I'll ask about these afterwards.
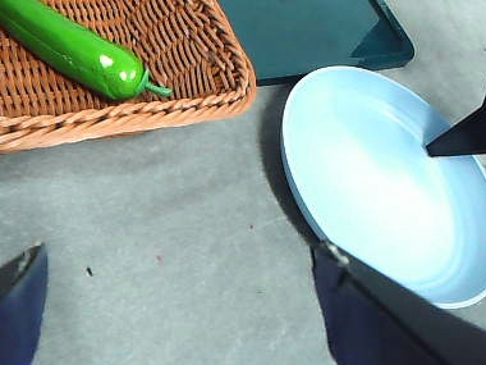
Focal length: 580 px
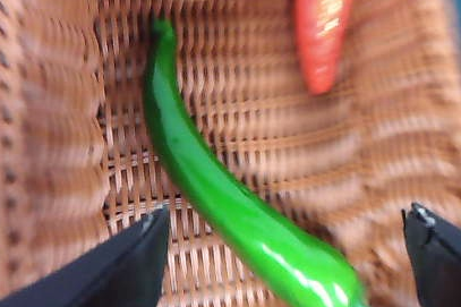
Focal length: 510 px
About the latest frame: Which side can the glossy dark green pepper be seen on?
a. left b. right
b
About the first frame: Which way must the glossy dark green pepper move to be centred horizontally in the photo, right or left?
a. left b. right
b
